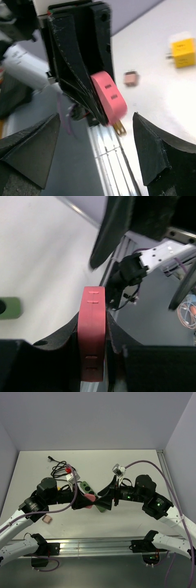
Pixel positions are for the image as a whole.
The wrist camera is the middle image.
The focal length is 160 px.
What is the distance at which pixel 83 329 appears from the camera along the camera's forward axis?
0.09 m

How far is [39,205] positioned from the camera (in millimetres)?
561

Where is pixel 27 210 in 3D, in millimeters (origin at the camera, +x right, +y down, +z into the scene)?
(-231, -277, 529)

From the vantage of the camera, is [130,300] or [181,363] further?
[130,300]

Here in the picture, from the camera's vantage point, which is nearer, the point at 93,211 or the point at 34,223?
the point at 34,223

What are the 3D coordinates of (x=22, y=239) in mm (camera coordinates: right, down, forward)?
(-223, -162, 477)

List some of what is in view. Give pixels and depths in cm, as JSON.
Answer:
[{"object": "plug", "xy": [92, 331], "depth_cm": 9.4}]

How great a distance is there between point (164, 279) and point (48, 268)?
560 mm

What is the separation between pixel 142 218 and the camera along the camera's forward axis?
0.534 feet

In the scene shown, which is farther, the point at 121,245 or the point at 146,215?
the point at 121,245

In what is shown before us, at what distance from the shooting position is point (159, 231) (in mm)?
163

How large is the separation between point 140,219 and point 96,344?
0.445 feet

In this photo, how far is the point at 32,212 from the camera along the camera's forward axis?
53.4cm

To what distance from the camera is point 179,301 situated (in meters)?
0.11

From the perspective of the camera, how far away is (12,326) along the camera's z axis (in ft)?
1.23

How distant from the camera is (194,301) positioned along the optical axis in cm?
81.1

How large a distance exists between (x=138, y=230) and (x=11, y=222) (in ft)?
1.50

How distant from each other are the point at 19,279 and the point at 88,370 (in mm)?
391
